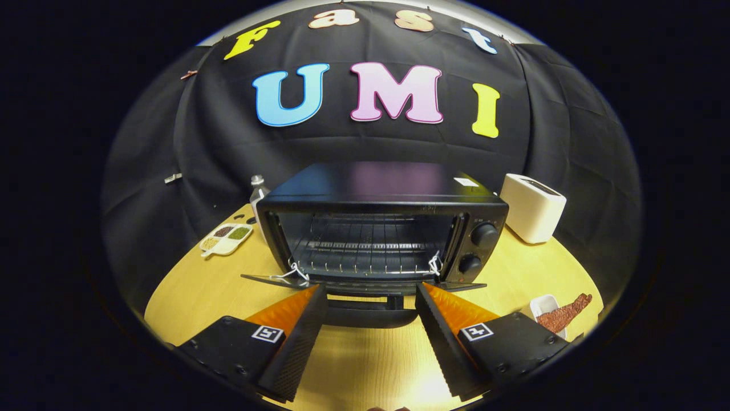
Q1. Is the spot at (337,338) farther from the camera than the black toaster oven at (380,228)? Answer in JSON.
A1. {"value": false}

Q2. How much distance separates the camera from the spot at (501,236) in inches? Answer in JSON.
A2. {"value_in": 16.8}

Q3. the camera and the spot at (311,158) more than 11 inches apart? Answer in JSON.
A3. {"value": true}

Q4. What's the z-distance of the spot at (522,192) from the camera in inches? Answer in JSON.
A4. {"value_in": 15.3}

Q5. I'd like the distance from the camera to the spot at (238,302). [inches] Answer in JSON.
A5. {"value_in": 9.5}

